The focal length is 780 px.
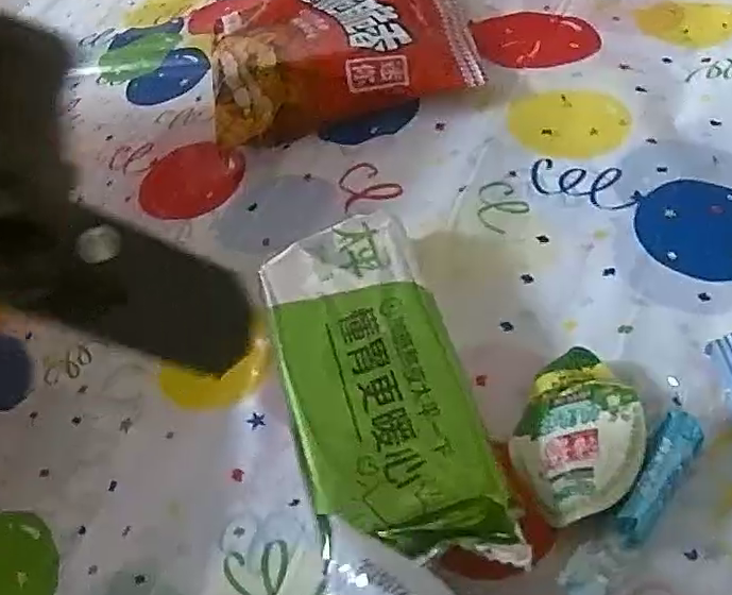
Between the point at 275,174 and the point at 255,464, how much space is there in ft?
0.39

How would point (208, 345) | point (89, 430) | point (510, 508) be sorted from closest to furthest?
point (208, 345) → point (510, 508) → point (89, 430)

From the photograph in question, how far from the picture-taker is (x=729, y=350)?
17.9 cm

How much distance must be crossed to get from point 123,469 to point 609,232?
0.16 meters

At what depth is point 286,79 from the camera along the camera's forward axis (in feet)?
0.94

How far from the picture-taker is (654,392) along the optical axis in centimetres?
19.1

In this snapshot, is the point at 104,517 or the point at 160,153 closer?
the point at 104,517

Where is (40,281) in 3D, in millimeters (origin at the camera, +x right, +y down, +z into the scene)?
(-43, -4, 99)

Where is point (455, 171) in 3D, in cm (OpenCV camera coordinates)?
(2.9, -4.3, 26.3)

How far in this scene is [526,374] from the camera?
206 mm

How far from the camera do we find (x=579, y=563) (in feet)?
0.56

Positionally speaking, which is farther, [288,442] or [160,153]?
[160,153]

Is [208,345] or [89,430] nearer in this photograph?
[208,345]

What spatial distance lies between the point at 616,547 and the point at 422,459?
0.05 meters

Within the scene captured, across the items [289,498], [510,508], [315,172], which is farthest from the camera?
[315,172]

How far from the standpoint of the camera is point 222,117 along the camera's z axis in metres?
0.29

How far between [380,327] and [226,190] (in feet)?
0.38

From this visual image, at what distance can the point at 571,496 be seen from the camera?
6.53 inches

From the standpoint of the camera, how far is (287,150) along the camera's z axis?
29.9 cm

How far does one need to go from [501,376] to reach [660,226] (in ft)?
0.23

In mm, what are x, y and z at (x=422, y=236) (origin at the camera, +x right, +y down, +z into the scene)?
(17, -19, 249)

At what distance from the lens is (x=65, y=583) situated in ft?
0.68
